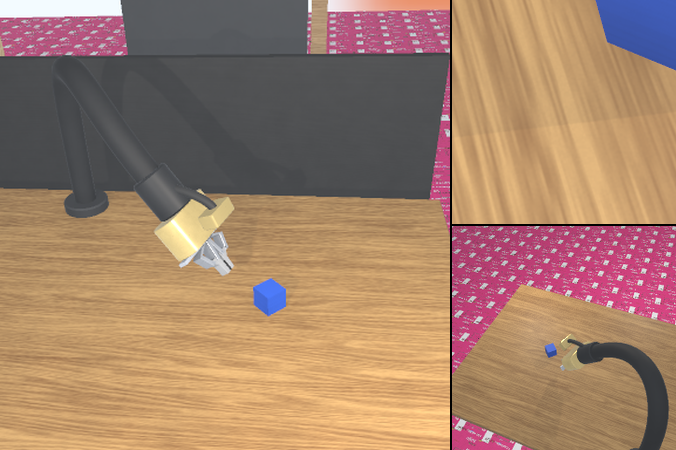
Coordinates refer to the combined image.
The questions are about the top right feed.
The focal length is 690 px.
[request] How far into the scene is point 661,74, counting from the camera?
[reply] Point 661,74 sits about 5.9 inches away.
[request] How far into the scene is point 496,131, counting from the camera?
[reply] Point 496,131 sits about 6.0 inches away.
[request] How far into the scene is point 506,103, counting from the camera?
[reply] Point 506,103 sits about 6.1 inches away.
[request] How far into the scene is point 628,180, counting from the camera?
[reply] Point 628,180 sits about 5.6 inches away.
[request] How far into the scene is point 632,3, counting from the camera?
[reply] Point 632,3 sits about 5.2 inches away.
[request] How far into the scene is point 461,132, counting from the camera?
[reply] Point 461,132 sits about 6.1 inches away.
